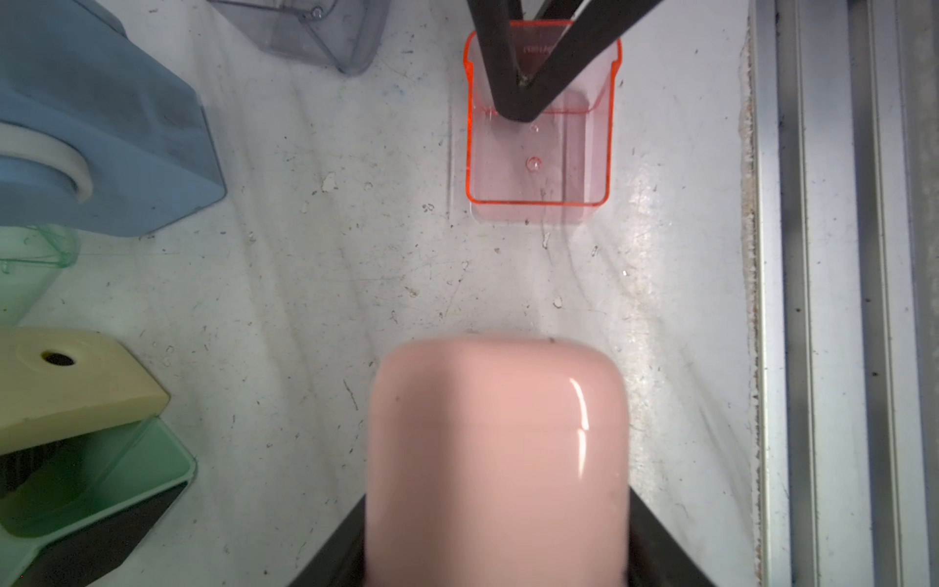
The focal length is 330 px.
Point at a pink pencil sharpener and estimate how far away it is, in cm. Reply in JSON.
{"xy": [498, 446], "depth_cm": 5.8}
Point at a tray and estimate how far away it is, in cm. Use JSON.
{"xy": [539, 173], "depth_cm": 14.1}
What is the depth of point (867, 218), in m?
0.134
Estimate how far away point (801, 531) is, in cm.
12.6
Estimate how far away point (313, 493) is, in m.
0.136
